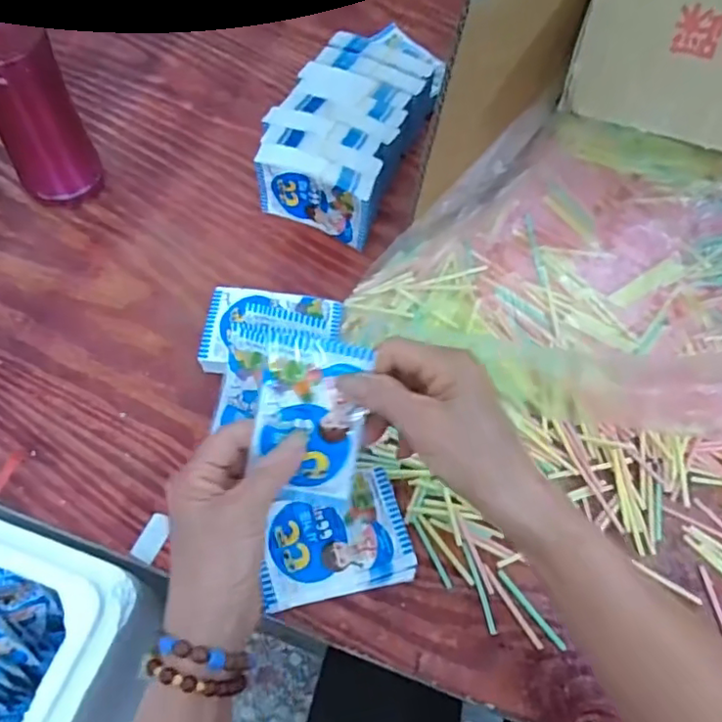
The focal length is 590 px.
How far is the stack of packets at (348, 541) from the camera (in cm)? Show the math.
Opposite edges: (261, 575), (411, 539)
True size ≈ 10.9 cm
Apparent size = √((411 − 261)² + (575 − 539)²) = 154 px
Distance from the camera = focal length × true size ÷ apparent size = 590 × 10.9 ÷ 154 = 41.8 cm
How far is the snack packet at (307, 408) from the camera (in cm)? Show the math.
Opposite edges: (321, 337), (295, 492)
True size ≈ 9.6 cm
Apparent size = √((321 − 295)² + (492 − 337)²) = 157 px
Distance from the camera = focal length × true size ÷ apparent size = 590 × 9.6 ÷ 157 = 36.1 cm
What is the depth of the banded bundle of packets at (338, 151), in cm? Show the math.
Opposite edges: (394, 24), (293, 221)
True size ≈ 20.9 cm
Apparent size = √((394 − 293)² + (221 − 24)²) = 221 px
Distance from the camera = focal length × true size ÷ apparent size = 590 × 20.9 ÷ 221 = 55.8 cm
